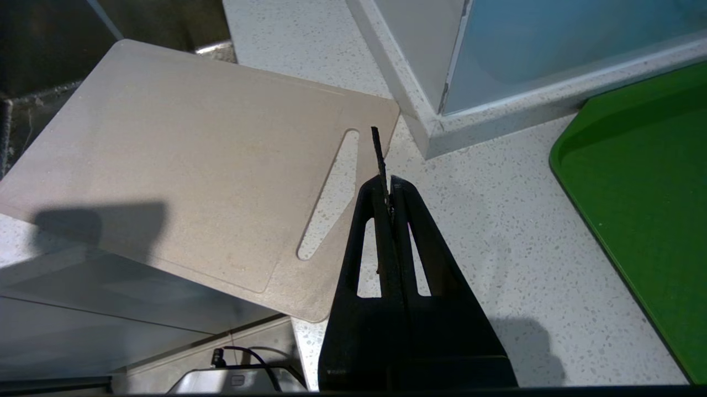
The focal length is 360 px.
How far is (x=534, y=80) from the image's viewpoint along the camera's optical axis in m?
0.328

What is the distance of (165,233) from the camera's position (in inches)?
13.29

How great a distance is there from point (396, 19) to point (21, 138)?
0.747 m

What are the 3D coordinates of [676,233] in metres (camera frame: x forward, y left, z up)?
(0.321, -0.297, -0.031)

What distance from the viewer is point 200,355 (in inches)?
43.42

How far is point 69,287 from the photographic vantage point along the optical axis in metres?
0.459

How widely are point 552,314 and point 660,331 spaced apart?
81 millimetres

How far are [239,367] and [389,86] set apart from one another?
2.629ft

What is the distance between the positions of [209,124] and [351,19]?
0.725ft

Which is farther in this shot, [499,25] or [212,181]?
[212,181]

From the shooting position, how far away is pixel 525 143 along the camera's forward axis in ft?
1.223

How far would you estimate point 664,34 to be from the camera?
0.329 metres

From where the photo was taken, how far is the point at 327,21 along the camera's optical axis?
44.5 cm

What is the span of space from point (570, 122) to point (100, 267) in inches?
21.98

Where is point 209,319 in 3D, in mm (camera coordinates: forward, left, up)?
(863, 353, -294)

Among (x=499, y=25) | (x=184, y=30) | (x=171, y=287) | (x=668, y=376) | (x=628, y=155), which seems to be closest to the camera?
(x=499, y=25)

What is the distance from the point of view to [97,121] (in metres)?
0.395

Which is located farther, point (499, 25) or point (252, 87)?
point (252, 87)

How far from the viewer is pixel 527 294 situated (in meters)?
0.311

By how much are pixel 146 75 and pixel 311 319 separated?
348 millimetres

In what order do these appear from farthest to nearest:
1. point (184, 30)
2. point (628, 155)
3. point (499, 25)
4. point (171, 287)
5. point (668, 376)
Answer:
point (184, 30)
point (171, 287)
point (628, 155)
point (668, 376)
point (499, 25)

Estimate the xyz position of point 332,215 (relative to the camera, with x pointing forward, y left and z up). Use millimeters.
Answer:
(338, 20, -16)

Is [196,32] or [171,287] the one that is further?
[196,32]
